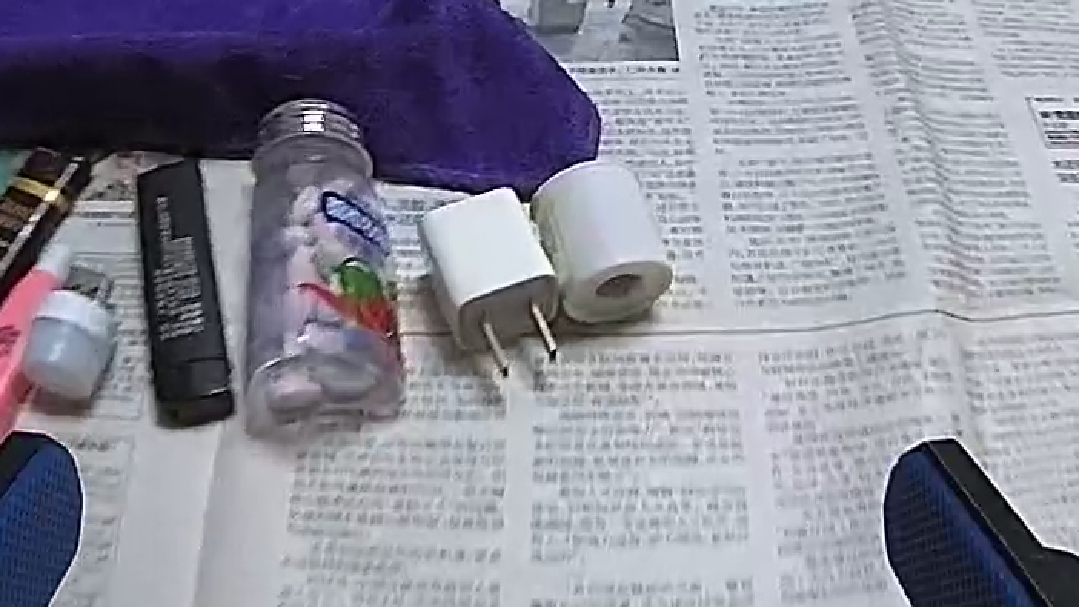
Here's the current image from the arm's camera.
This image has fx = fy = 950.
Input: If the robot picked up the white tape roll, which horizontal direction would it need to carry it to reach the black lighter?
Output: left
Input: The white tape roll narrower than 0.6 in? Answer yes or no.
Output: no
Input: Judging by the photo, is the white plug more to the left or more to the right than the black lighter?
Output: right
